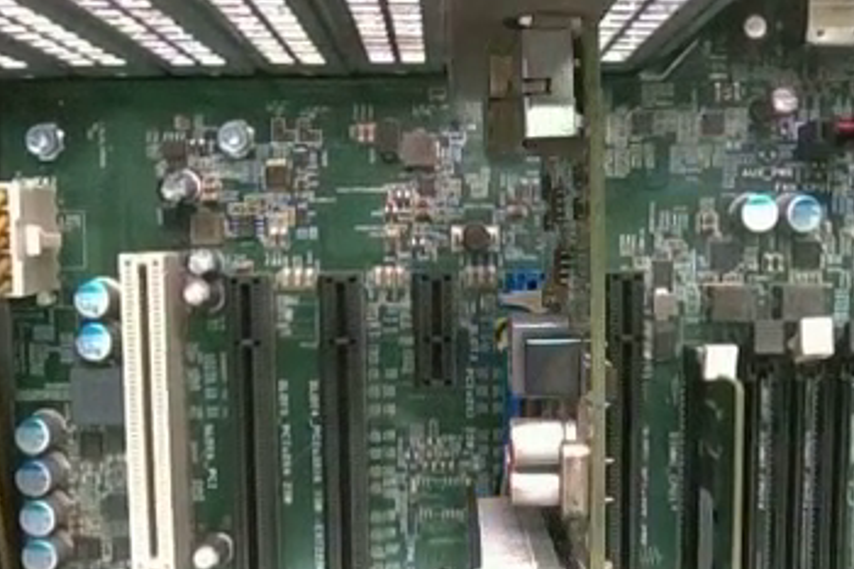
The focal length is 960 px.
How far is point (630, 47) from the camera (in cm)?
18.3
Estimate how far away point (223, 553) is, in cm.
21.4
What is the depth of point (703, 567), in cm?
21.9
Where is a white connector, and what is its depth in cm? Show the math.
Location: (32, 196)
Opposite edges: (9, 181), (9, 296)
Span in the image = 296 - 181 = 115 px
Actual span ≈ 2.3 cm
Depth = focal length × actual span / span in the image = 960 × 2.3 / 115 = 19.2 cm
